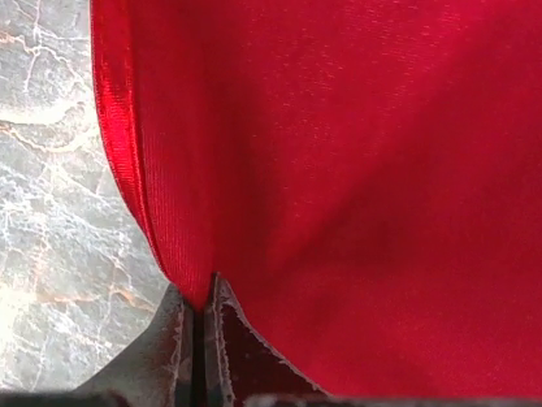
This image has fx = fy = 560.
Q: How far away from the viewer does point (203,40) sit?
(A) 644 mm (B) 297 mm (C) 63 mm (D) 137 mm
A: D
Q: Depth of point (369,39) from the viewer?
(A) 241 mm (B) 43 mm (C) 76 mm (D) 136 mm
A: D
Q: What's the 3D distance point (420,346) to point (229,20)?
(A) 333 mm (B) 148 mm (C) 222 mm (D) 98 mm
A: D
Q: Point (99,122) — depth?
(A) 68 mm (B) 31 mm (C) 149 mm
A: C
